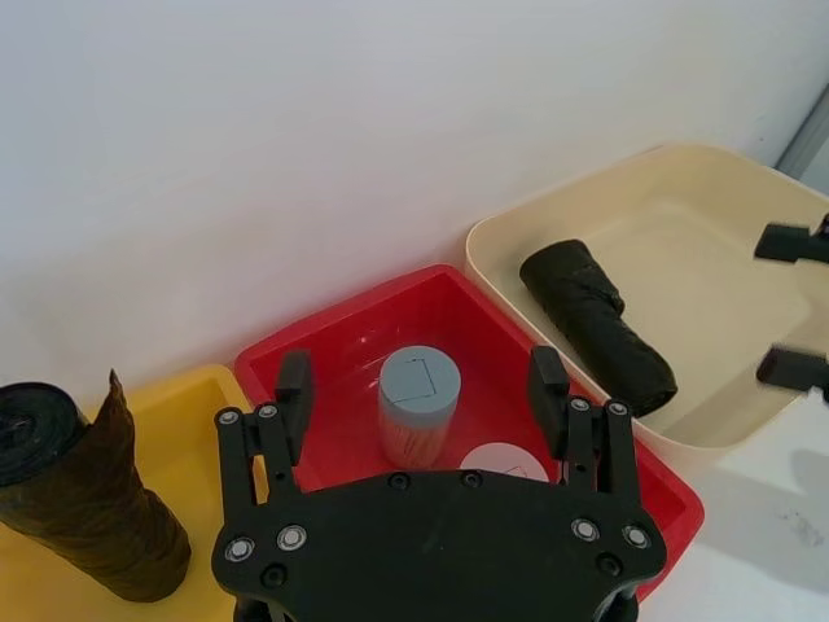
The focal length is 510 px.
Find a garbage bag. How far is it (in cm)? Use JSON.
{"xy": [599, 325], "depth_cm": 40.9}
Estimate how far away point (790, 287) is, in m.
0.508
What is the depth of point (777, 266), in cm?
52.8
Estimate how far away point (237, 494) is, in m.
0.124
